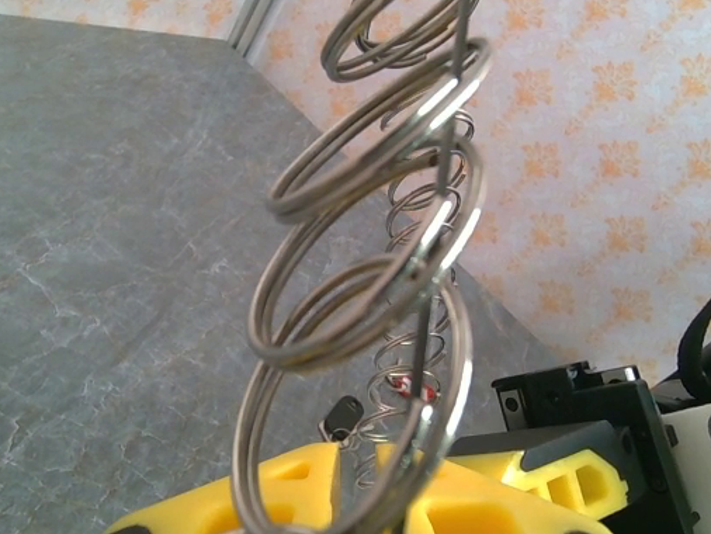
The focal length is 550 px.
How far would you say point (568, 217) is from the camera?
0.727 metres

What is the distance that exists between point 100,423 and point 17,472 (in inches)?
2.01

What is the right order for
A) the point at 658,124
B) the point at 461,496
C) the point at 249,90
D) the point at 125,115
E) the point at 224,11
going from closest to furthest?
the point at 461,496, the point at 125,115, the point at 658,124, the point at 249,90, the point at 224,11

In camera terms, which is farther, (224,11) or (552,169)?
(224,11)

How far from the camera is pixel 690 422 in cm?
18.2

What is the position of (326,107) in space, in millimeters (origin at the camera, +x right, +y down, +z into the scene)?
(-45, -249, 859)

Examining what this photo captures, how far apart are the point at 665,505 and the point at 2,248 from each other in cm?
40.2

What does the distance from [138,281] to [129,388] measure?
95 millimetres

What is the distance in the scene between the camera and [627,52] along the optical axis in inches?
25.52

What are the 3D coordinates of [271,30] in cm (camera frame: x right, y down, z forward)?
(-13.3, -37.7, 87.2)

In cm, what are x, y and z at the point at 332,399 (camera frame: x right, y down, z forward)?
(-1.9, 10.7, 44.6)

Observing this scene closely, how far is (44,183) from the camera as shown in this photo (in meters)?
0.433

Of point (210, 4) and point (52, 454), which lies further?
point (210, 4)

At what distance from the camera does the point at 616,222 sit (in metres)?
0.700

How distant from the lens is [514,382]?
0.226m

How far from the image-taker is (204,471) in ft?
1.121

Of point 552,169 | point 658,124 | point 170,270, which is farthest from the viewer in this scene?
point 552,169

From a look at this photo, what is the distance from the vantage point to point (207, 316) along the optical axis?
1.418ft

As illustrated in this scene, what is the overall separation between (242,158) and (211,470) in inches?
15.05

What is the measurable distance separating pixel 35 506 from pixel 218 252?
0.845 ft

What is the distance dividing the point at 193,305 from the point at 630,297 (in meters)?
0.558

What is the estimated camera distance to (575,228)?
0.726 meters

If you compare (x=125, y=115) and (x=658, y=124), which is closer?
(x=125, y=115)
